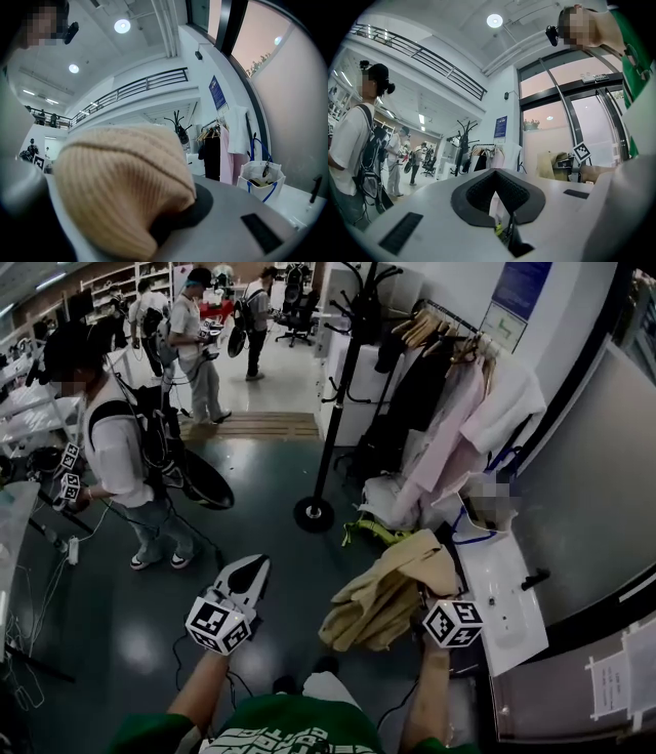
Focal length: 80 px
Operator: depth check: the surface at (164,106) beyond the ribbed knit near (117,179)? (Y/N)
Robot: Y
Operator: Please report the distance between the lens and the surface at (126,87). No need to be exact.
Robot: Around 2.6 metres
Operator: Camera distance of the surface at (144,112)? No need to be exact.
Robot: Around 2.9 metres
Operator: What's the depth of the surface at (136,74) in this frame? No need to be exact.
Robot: Around 2.7 metres
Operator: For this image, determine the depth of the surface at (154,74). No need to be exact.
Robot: Around 2.4 metres
